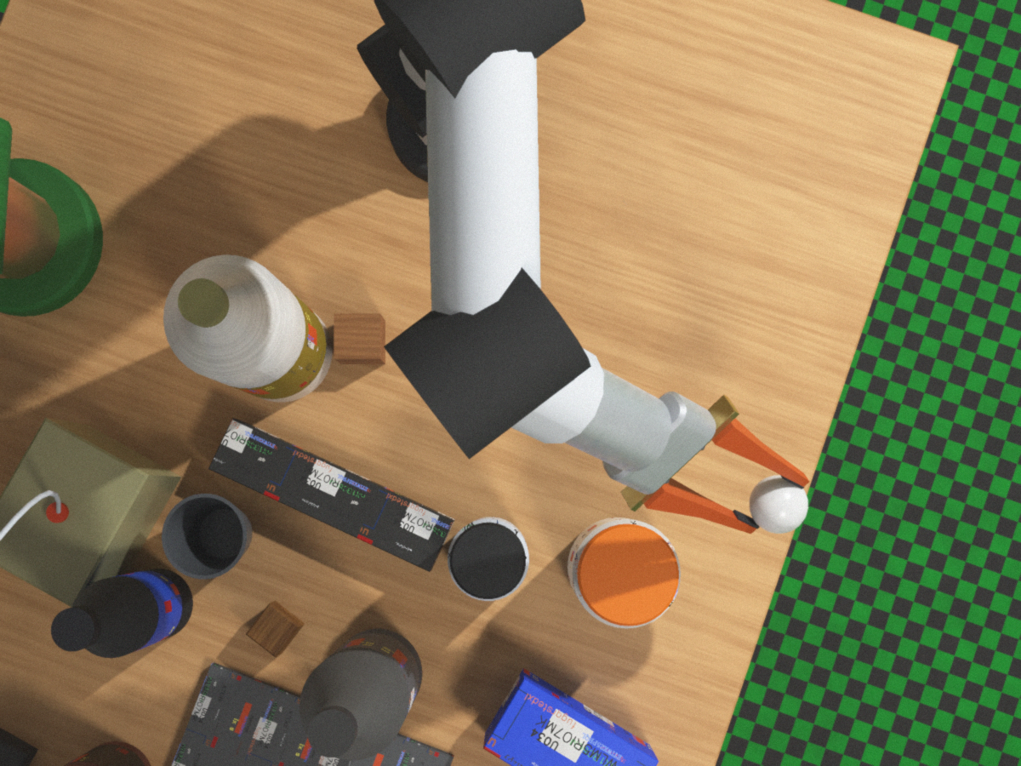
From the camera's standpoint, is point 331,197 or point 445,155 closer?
point 445,155

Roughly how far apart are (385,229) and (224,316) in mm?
330

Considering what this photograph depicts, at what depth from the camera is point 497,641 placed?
1189mm

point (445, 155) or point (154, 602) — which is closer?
point (445, 155)

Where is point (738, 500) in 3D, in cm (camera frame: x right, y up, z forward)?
(19.6, -10.1, 119.8)

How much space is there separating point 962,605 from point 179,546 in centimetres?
119.9

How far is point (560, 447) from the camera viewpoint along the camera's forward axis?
120.2cm

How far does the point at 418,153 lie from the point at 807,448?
0.42 metres

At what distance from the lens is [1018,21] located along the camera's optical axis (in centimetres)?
199.2

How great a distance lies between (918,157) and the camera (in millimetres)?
1221

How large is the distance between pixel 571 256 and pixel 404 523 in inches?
10.70

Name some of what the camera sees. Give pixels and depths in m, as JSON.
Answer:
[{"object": "bottle", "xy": [246, 329], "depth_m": 0.941}]

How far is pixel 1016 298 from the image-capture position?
77.15 inches

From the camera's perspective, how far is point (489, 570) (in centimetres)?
106.5

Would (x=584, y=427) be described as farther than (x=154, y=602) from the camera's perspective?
No

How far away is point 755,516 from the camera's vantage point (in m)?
1.02

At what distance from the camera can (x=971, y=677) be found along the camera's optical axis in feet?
6.29

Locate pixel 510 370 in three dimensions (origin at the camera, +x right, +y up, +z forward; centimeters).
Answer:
(0.0, 0.7, 77.6)
